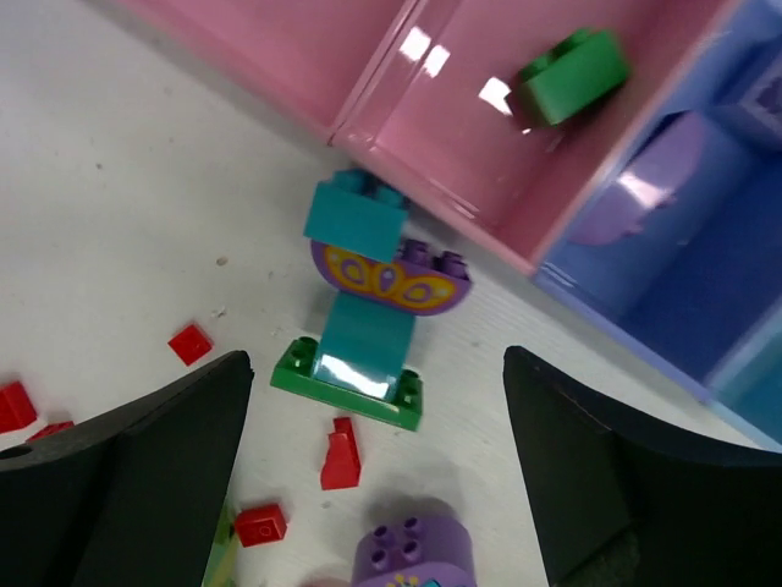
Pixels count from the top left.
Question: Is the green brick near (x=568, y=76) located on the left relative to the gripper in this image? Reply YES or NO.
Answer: NO

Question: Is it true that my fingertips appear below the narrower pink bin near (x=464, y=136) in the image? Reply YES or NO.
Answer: YES

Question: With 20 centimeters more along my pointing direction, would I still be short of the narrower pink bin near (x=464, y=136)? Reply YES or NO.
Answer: NO

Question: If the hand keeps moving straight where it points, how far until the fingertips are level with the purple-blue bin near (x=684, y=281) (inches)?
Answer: Approximately 2.1 inches

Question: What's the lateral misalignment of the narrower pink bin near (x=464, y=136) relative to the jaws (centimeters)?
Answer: Right by 3.7 centimeters

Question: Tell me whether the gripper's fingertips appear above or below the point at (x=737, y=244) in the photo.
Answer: Below

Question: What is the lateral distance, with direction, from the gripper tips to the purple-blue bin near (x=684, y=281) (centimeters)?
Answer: Right by 12.8 centimeters

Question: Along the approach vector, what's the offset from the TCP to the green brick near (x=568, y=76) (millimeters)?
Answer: Approximately 89 millimeters

